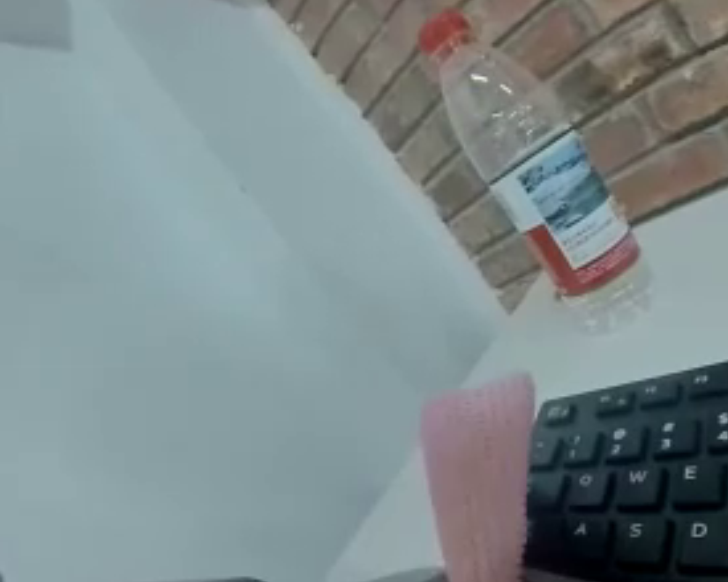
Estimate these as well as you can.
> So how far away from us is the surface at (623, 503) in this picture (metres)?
The camera is 0.093 m from the surface at (623, 503).
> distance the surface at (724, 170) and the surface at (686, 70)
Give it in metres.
approx 0.101 m
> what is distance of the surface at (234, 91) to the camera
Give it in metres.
The camera is 0.508 m from the surface at (234, 91).
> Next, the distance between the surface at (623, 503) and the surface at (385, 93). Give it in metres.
Looks like 0.533 m.
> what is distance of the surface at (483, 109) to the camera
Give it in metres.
Somewhere near 0.230 m.
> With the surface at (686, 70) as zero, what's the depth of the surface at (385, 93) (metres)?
0.244 m more distance.
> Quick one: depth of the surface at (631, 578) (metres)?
Somewhere near 0.072 m.
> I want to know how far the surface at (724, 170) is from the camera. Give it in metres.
About 0.282 m.
